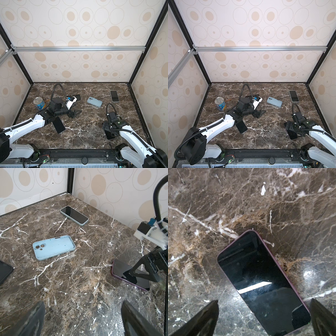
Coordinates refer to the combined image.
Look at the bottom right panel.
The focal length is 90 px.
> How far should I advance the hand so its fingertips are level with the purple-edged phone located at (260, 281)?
around 0.037 m
